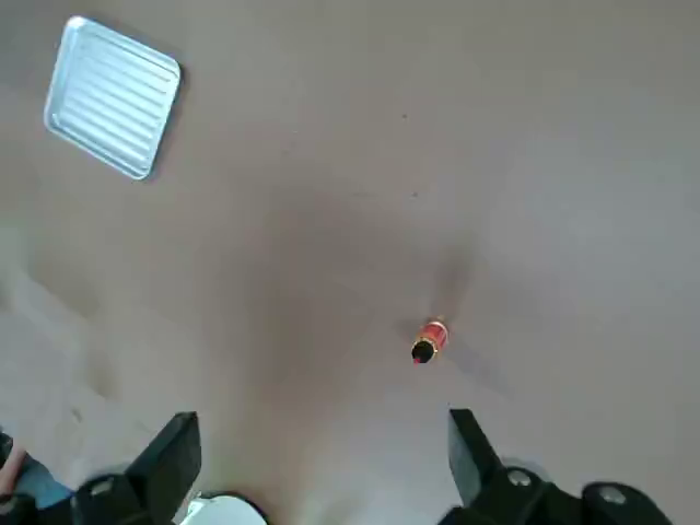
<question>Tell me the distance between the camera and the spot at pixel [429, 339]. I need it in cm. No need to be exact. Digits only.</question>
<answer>48</answer>
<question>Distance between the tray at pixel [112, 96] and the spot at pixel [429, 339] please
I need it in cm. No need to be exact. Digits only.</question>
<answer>65</answer>
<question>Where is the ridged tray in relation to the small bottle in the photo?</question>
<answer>Above it and to the left</answer>
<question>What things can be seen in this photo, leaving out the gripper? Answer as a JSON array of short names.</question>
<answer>["ridged tray", "small bottle", "pale smooth surface", "round white object at the bottom edge", "blue cloth at the bottom left"]</answer>
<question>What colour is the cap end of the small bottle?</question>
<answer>The cap end is mostly black.</answer>
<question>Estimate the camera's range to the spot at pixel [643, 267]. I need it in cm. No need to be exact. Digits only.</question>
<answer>47</answer>
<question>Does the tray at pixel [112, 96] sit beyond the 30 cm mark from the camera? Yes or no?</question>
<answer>Yes.</answer>
